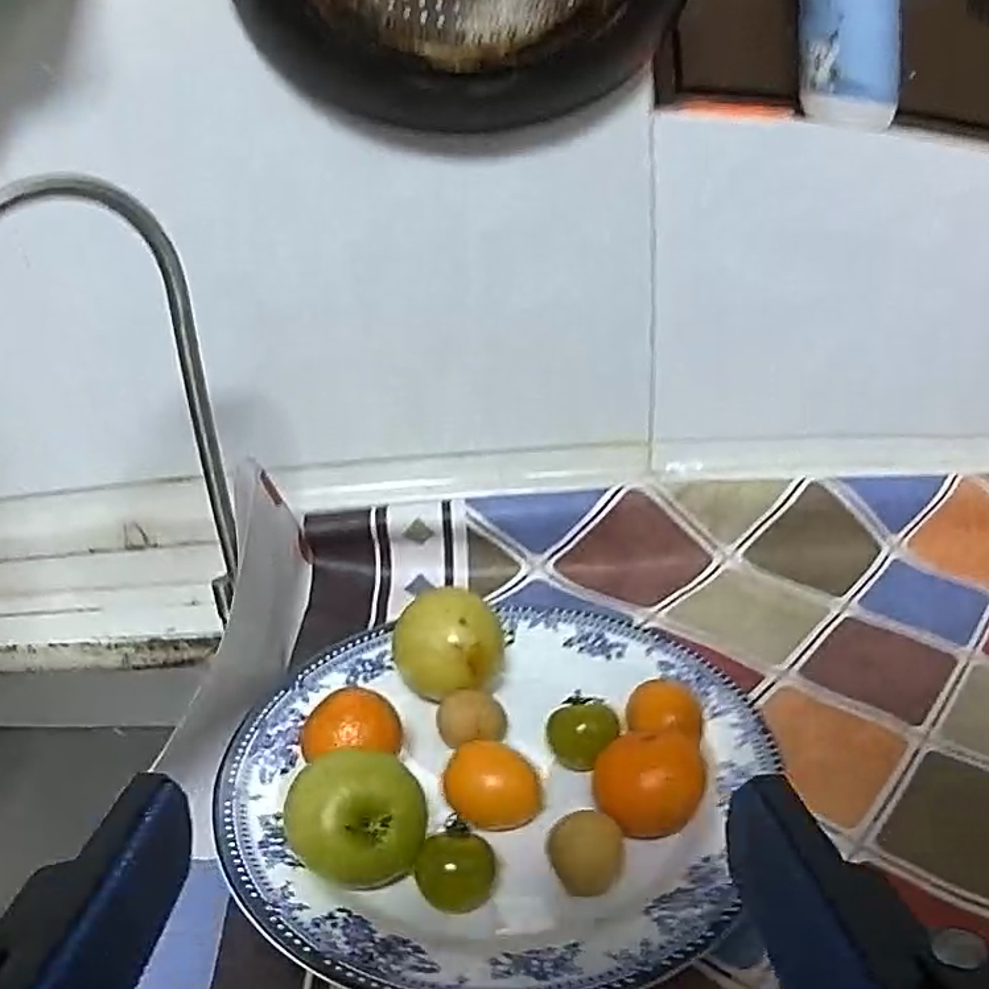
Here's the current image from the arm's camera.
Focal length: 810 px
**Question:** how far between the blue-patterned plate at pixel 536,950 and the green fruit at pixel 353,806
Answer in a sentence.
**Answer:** The blue-patterned plate at pixel 536,950 and the green fruit at pixel 353,806 sit about 7.5 cm from each other.

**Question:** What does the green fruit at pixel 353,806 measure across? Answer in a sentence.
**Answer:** The estimated width of the green fruit at pixel 353,806 is 4.7 cm.

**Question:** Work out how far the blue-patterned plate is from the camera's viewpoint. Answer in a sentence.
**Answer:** Measured from the camera, the blue-patterned plate is 23.6 cm away.

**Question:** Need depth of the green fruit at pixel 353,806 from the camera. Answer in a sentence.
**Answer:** Seen from the camera, the green fruit at pixel 353,806 lies at a depth of 25.3 cm.

